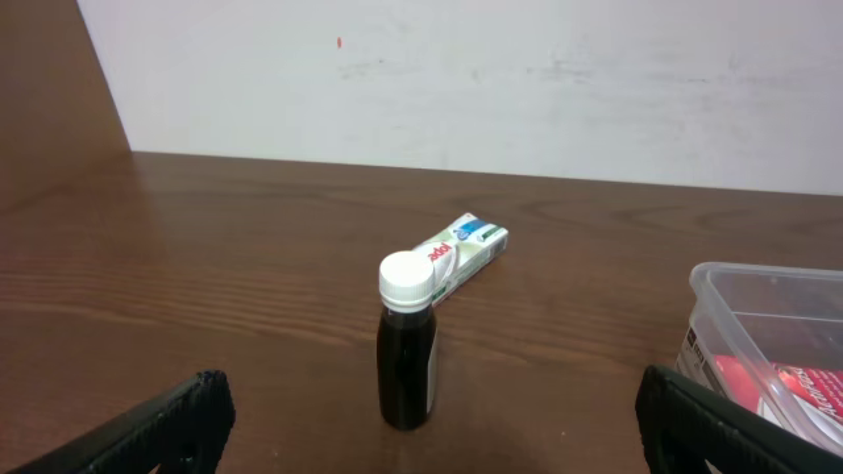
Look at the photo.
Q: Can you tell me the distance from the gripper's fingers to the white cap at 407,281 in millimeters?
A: About 131 mm.
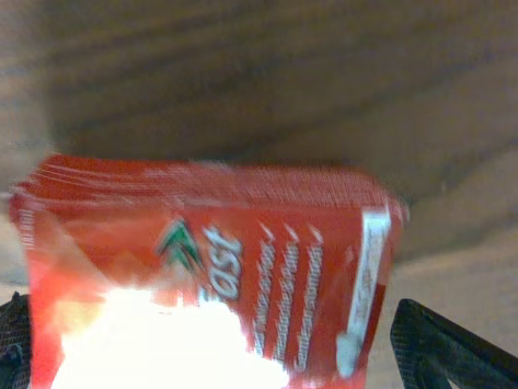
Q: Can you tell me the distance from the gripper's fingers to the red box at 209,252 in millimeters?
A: About 31 mm.
